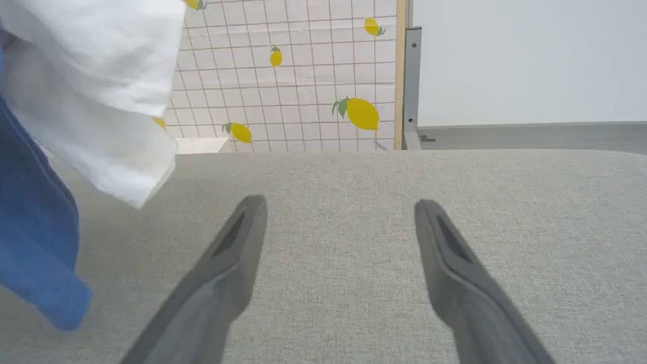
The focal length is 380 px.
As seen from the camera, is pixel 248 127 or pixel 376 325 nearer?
pixel 376 325

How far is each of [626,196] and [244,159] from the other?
393 mm

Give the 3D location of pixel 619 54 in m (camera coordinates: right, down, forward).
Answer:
(0.707, -0.305, 0.863)

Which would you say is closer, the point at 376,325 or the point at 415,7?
the point at 376,325

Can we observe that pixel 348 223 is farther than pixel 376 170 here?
No

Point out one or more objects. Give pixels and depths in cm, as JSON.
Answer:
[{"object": "tiled panel", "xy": [296, 52], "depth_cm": 80.8}]

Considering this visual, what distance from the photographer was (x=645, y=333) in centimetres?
23.5

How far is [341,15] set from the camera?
0.753m

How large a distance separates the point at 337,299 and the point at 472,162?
230mm

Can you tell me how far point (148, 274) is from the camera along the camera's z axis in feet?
0.944

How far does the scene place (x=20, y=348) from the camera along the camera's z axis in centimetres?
23.9

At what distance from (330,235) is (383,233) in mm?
46

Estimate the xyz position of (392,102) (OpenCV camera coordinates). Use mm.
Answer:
(157, -179, 839)

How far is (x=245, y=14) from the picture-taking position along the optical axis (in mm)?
776

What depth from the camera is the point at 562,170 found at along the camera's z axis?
0.389m

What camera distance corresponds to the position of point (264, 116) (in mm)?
902

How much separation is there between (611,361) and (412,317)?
119 mm

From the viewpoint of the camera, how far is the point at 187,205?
35.8 cm
